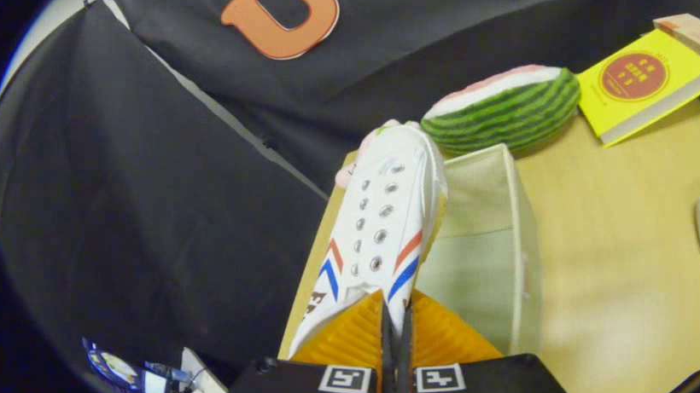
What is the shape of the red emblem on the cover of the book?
The emblem is round.
how far behind the white shoe seen at (385, 228), depth-wise, is the surface at (585, 303)?
1.8 in.
Which one's further back, the watermelon slice seen at (509, 108) or the surface at (205, 19)?
The surface at (205, 19).
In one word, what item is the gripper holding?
Shoe
Let me know the depth of the spot seen at (487, 245).
13.2 in.
Give me the range from the camera to the surface at (337, 131).
32.4 in.
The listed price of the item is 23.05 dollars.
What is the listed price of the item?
The listed price of the item is 23.05 dollars.
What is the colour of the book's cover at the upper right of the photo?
Bright yellow
